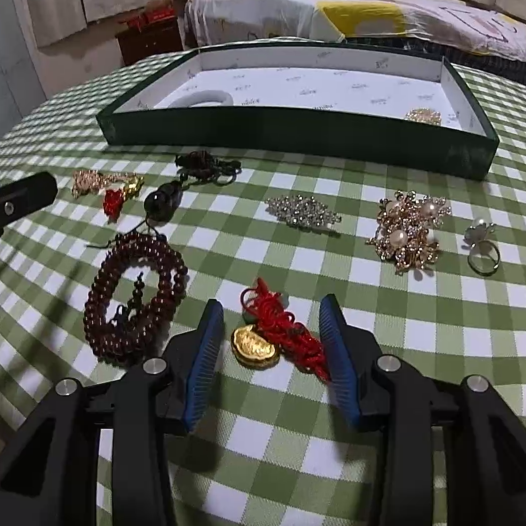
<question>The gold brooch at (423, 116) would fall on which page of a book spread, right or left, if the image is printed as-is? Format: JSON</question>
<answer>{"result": "right"}</answer>
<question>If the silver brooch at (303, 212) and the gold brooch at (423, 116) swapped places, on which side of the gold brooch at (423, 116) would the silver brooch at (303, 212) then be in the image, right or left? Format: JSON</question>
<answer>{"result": "right"}</answer>
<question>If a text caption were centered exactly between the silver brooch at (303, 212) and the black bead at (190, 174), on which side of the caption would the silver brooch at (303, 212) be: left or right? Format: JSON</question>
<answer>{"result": "right"}</answer>
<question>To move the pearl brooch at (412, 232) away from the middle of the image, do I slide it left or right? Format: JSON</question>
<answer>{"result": "right"}</answer>
